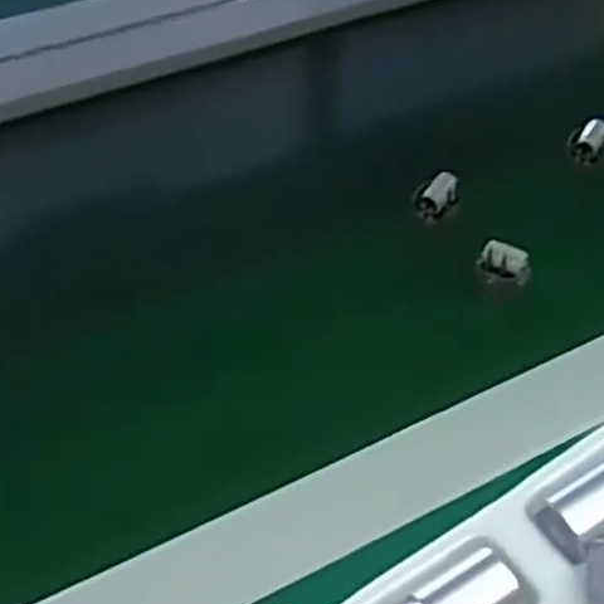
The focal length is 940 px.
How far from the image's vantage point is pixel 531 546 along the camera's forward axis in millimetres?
360

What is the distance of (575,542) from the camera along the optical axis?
1.162ft

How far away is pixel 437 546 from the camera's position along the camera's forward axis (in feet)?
1.197

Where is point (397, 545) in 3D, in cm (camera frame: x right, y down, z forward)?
(3.9, 9.9, 37.4)

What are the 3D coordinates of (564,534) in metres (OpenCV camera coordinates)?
(0.104, 0.092, 0.358)

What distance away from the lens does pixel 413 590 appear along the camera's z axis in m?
0.344

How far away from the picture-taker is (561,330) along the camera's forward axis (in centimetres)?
50.3

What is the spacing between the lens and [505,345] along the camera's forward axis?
20.05 inches

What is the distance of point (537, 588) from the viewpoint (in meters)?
0.350

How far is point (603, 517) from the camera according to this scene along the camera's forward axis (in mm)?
356

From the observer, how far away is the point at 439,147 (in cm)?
78.5
